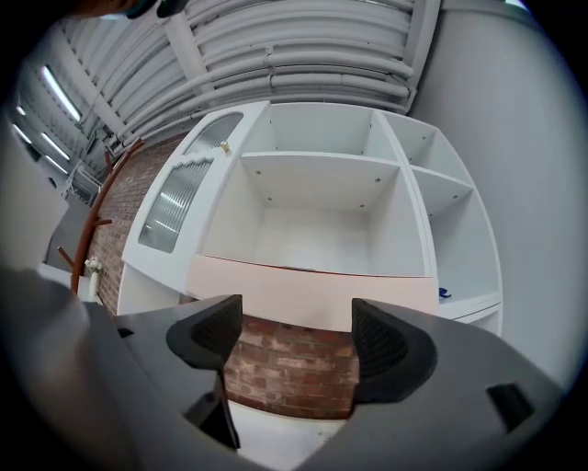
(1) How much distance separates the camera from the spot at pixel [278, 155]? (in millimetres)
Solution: I'd estimate 292 millimetres.
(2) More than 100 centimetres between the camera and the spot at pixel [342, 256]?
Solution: nope
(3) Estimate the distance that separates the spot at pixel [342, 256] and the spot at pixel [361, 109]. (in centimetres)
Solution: Roughly 53.1 centimetres in a straight line.
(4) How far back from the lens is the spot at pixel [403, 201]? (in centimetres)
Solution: 25.1 centimetres, roughly.
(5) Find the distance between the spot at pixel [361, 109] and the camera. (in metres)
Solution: Estimated at 0.378 metres.
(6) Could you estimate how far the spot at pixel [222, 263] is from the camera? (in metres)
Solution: Maybe 0.187 metres.
